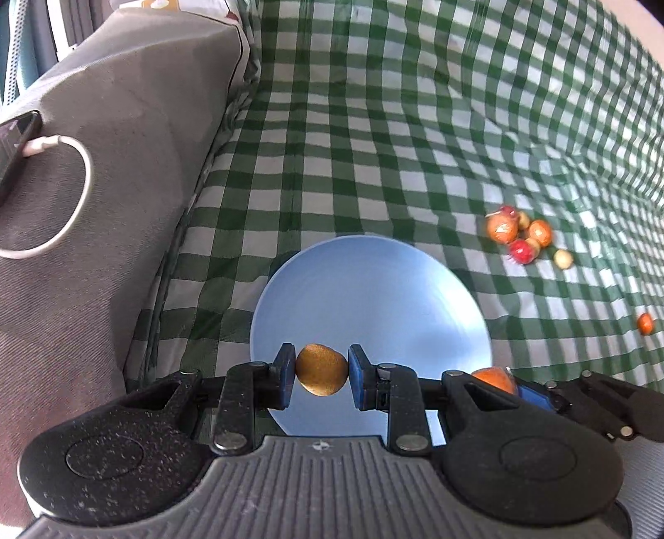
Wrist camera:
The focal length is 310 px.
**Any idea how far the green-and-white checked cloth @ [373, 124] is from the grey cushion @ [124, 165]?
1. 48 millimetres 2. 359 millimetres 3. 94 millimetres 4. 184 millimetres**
2. 359 millimetres

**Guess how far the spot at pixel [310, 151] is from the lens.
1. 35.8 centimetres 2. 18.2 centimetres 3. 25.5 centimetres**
1. 35.8 centimetres

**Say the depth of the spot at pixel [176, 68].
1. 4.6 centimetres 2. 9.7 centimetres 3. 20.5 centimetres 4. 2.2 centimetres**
3. 20.5 centimetres

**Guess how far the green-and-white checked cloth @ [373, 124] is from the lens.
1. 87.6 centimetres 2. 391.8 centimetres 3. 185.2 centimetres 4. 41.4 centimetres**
4. 41.4 centimetres

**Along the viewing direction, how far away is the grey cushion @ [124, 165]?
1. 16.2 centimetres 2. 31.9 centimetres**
1. 16.2 centimetres

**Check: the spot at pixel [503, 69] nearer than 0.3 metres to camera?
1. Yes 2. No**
2. No

